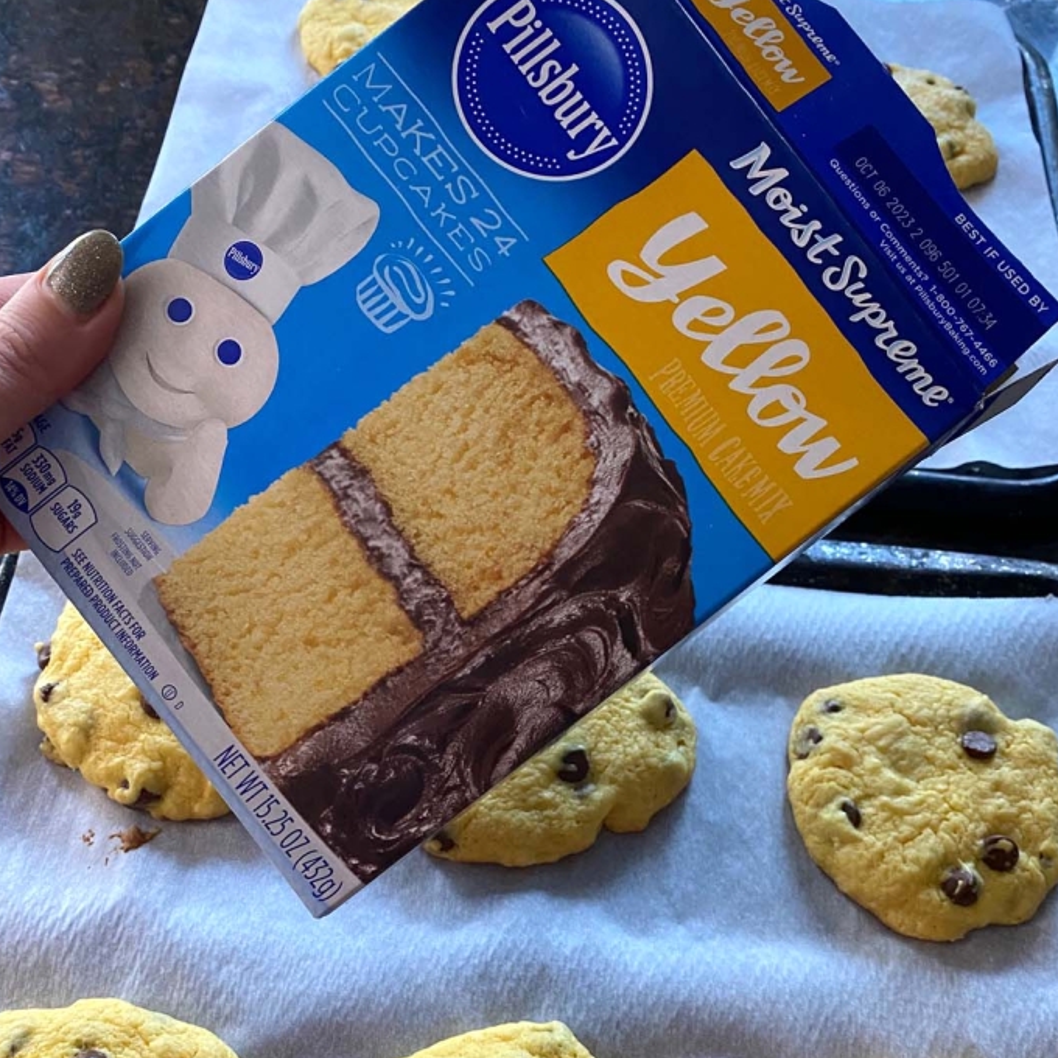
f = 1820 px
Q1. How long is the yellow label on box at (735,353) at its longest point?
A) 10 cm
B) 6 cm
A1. B

